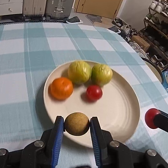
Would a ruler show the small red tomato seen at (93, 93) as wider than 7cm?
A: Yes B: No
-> B: No
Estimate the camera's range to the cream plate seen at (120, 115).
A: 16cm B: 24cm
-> B: 24cm
